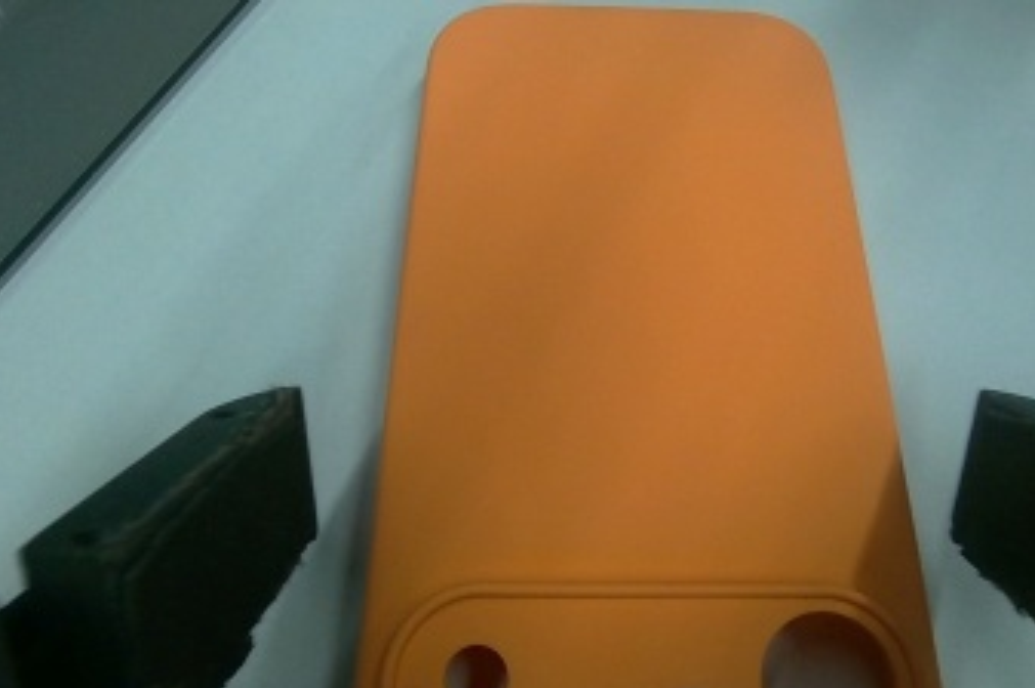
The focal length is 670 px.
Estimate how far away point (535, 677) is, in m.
0.081
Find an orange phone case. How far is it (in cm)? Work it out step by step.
Location: (643, 502)
Opposite edges: (394, 371), (882, 371)
Span in the image = 882 - 394 = 488 px
Actual span: about 7.3 cm
Distance from the camera = focal length * actual span / span in the image = 670 * 7.3 / 488 = 10.0 cm
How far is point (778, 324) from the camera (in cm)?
10.3
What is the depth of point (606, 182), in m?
0.112
